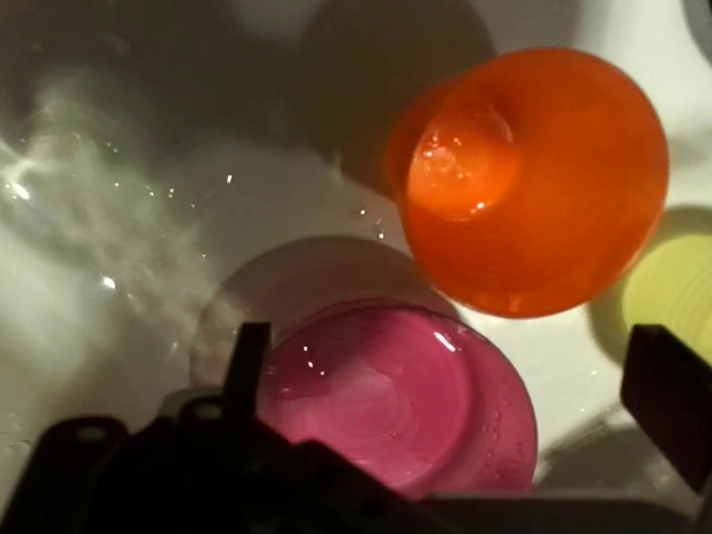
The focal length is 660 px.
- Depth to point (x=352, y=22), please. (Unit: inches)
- Around 9.7 in
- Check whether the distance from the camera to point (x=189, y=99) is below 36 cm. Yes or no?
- Yes
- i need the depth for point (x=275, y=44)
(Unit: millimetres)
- Around 245 mm
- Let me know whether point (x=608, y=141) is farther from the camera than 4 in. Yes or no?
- Yes
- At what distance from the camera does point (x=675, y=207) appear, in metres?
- Around 0.280 m
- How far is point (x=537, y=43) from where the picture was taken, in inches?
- Around 10.1 in
